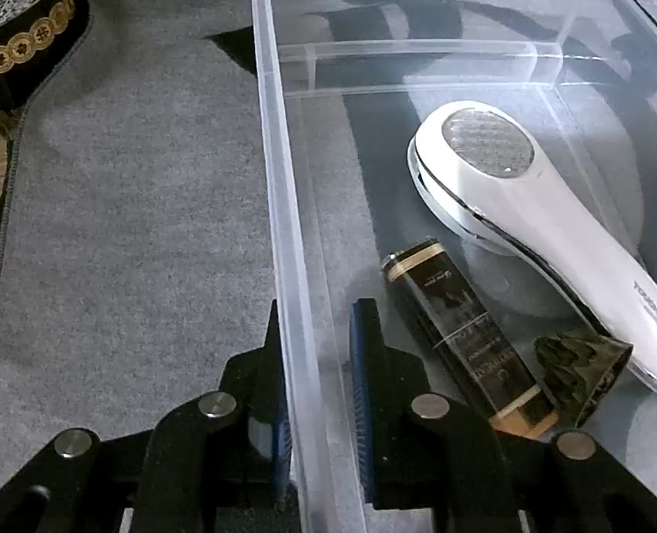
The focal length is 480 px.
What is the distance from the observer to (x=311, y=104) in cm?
20.5

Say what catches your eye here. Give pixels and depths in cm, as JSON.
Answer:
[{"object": "grey mat", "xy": [136, 199], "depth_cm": 18.0}]

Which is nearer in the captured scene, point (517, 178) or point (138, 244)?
point (517, 178)

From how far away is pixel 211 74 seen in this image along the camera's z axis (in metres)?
0.209

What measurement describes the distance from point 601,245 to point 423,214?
70 mm

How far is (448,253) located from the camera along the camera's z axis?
0.174 m

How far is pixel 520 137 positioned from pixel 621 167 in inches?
2.89

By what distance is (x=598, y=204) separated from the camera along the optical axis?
7.45 inches

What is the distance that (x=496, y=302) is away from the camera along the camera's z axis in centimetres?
16.6

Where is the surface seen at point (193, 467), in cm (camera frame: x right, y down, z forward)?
(-2.0, 3.1, 6.6)

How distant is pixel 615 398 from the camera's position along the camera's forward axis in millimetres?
150

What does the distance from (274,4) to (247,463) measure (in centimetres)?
16.9

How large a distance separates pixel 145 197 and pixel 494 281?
0.461 ft

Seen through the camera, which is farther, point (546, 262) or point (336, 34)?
point (336, 34)

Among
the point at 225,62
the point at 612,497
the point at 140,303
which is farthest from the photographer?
the point at 225,62

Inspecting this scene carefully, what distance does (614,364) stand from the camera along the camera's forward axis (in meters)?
0.126

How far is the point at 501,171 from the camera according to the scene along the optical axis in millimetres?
148

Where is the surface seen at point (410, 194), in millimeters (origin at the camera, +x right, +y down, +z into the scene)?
(33, -28, 186)
